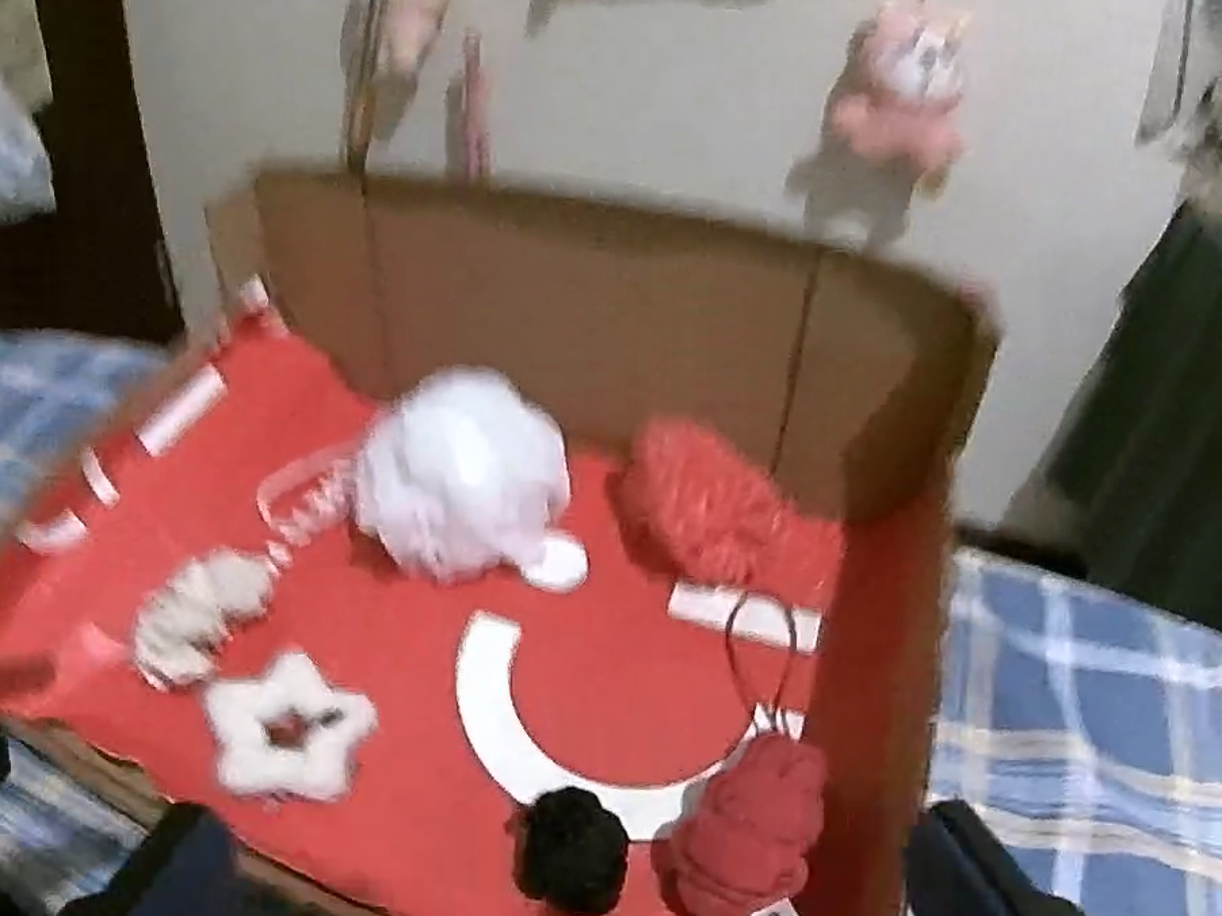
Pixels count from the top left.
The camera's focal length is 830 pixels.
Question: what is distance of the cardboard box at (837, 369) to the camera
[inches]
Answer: about 13.1 in

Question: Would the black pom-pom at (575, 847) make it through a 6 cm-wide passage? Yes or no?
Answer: yes

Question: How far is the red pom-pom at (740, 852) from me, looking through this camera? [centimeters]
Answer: about 24.5 cm

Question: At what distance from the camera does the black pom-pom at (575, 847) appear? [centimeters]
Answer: about 24.5 cm

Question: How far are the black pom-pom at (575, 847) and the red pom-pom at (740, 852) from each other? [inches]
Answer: about 2.0 in

